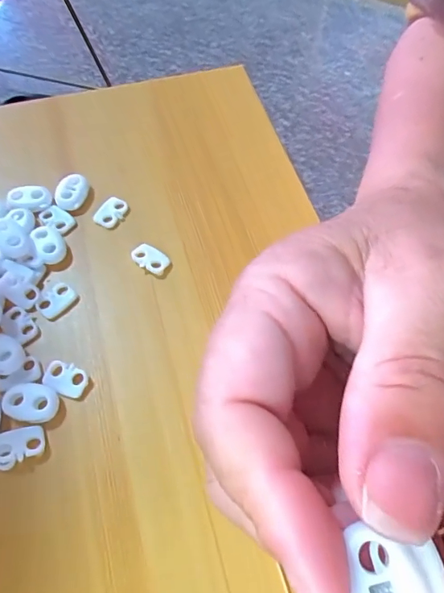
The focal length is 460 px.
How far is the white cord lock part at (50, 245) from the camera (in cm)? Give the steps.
Edges: (41, 226), (56, 264)
True size: about 2.0 cm
Apparent size = sqrt((56 - 41)^2 + (264 - 226)^2) = 41 px
Depth = focal length * true size / apparent size = 460 * 2.0 / 41 = 22.4 cm
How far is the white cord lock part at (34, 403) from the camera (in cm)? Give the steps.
Edges: (1, 403), (59, 403)
True size: about 2.4 cm
Apparent size = 59 - 1 = 58 px
Depth = focal length * true size / apparent size = 460 * 2.4 / 58 = 19.0 cm
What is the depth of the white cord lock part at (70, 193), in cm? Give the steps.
Edges: (71, 174), (71, 212)
True size: about 2.0 cm
Apparent size = 212 - 174 = 38 px
Depth = focal length * true size / apparent size = 460 * 2.0 / 38 = 24.2 cm
